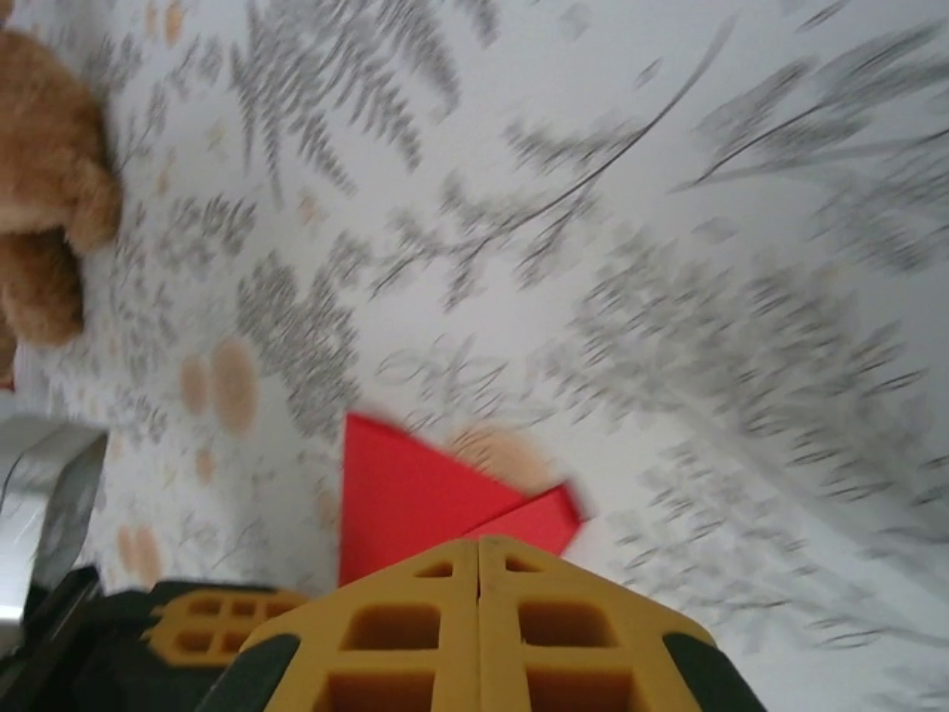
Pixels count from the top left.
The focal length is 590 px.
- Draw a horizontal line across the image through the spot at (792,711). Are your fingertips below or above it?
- Above
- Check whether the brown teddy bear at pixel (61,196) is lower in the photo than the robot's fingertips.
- No
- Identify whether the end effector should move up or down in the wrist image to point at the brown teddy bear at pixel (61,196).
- Up
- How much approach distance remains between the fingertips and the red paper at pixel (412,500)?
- 7 centimetres
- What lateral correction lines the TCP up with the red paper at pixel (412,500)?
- 2 centimetres left
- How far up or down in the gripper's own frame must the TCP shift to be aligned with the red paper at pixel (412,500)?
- 4 centimetres down
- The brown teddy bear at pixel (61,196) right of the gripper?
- No
